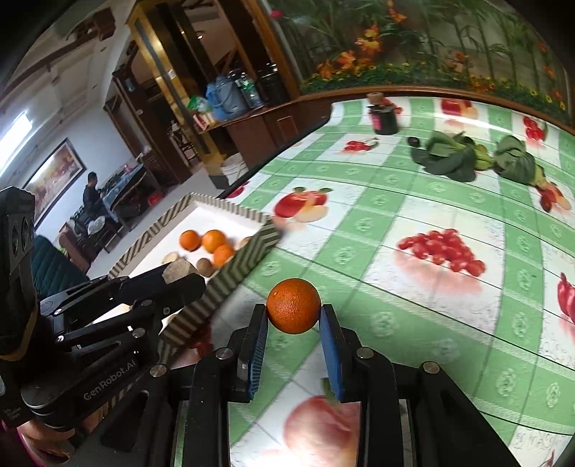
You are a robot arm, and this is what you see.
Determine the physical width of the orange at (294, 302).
2.8 centimetres.

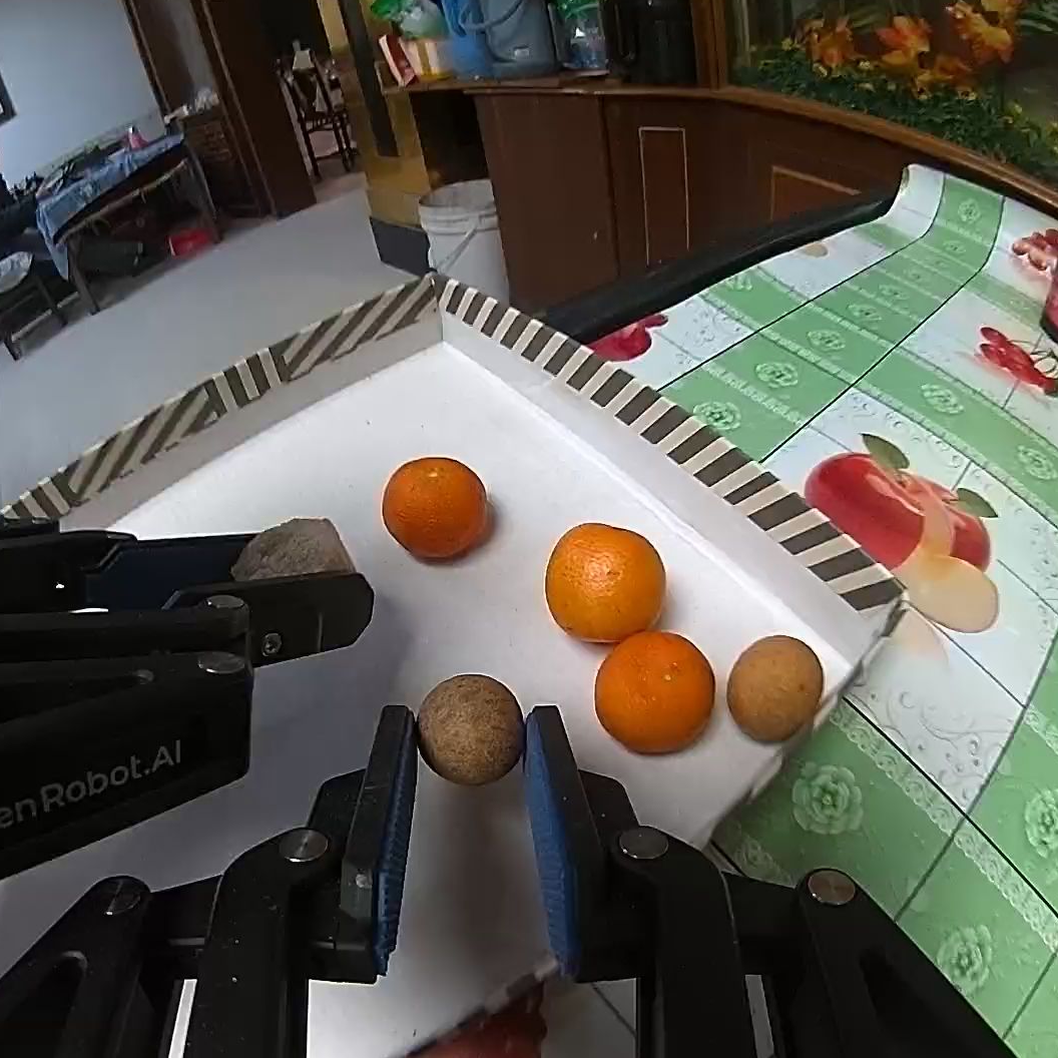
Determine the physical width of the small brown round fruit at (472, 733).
2.0 centimetres.

